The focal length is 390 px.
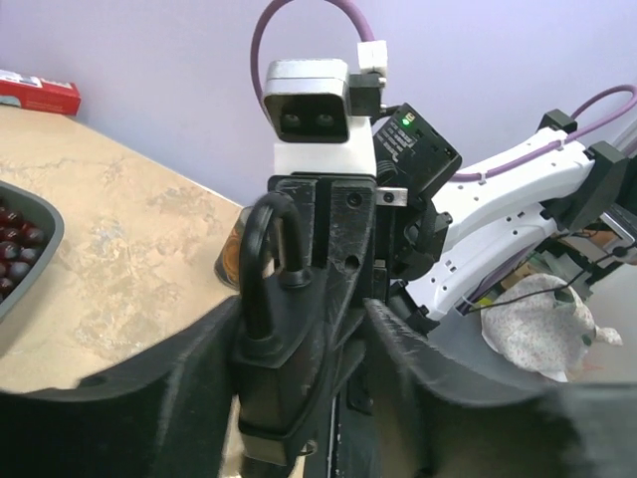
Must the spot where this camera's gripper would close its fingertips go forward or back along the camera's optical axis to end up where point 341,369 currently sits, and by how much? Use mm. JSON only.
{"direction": "forward", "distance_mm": 60}

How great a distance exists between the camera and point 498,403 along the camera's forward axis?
4.2 cm

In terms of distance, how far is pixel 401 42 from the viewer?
621 millimetres

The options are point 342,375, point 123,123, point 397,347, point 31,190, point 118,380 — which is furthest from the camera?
point 123,123

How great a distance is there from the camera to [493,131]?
0.688 meters

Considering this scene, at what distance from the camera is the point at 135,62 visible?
673 millimetres

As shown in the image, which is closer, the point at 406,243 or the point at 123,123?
the point at 406,243

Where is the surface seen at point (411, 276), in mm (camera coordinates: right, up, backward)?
(79, -31, -353)

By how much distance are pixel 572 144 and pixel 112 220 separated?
591mm

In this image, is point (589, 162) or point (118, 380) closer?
point (118, 380)

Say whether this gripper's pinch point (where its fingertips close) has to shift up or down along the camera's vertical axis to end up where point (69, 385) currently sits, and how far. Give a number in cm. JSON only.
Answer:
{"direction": "down", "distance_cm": 11.8}

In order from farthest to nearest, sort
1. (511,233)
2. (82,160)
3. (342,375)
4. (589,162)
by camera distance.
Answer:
(82,160) → (511,233) → (589,162) → (342,375)

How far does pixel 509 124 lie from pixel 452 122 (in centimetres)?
9.9

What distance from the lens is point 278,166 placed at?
224 millimetres

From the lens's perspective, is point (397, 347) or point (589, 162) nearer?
point (397, 347)

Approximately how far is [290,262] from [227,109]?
63.8 centimetres

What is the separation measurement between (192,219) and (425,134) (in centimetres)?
48.5

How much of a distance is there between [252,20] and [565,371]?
0.941 metres

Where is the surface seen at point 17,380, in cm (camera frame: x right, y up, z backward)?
(-28.9, -13.0, -36.1)

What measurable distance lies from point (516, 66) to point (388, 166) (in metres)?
0.500

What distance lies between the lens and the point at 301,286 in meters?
0.142

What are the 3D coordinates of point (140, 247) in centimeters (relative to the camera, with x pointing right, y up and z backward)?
(-26.3, -0.8, -55.3)

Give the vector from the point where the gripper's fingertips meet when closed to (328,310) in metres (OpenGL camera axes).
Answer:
(0.010, -0.008, -0.040)

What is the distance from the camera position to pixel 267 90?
189 millimetres

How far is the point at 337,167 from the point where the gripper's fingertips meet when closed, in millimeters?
96

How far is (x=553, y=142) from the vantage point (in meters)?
0.392

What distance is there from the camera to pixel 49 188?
0.545 metres
